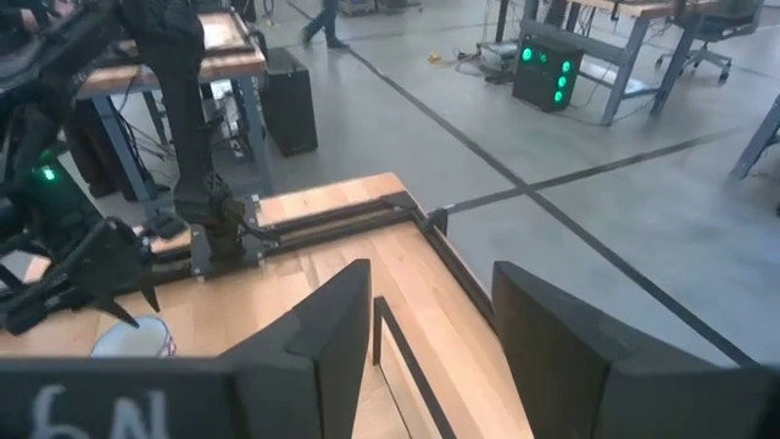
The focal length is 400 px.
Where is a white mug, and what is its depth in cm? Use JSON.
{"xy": [144, 340], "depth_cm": 47.4}
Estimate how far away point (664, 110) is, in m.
3.461
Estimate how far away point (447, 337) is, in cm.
61.0
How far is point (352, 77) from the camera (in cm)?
397.6
